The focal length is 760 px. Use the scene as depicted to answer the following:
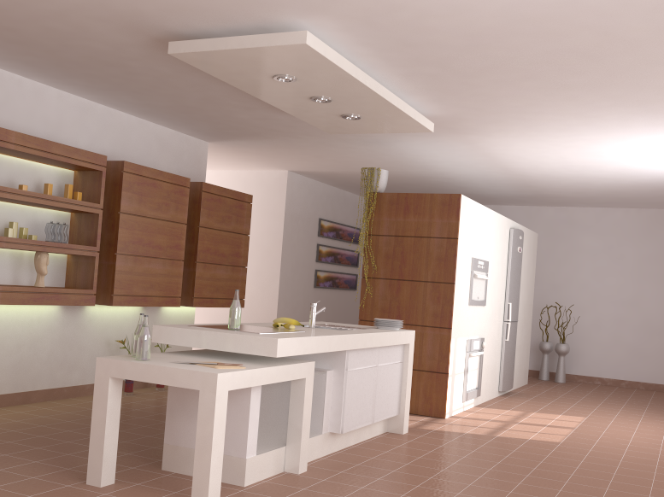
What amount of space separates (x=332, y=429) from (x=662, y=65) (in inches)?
117

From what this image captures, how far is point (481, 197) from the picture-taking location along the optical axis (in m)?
10.6

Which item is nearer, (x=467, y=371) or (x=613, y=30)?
(x=613, y=30)

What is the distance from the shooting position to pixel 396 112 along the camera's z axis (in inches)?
212

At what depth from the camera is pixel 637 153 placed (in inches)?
268

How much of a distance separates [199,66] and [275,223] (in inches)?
195

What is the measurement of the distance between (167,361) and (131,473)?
716 mm

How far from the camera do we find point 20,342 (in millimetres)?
5880

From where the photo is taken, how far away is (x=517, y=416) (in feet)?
23.2

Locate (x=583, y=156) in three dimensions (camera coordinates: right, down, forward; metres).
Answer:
(2.38, -0.87, 7.15)

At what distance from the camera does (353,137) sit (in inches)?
281

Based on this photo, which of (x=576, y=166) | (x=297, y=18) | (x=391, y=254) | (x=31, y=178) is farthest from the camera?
(x=576, y=166)

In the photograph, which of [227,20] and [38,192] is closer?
[227,20]

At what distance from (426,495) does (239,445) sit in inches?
41.2

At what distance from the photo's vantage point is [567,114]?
18.4 feet

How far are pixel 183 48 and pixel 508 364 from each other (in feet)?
18.4

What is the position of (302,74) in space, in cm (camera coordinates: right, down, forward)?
(-17, -105, 463)

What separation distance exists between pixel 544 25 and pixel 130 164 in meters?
3.75

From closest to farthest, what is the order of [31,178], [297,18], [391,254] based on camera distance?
[297,18] → [31,178] → [391,254]

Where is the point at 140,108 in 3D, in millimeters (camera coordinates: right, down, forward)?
(-1647, -1201, 6611)

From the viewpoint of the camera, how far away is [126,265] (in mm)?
6375

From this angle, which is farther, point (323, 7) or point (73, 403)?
point (73, 403)

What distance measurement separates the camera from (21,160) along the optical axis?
226 inches
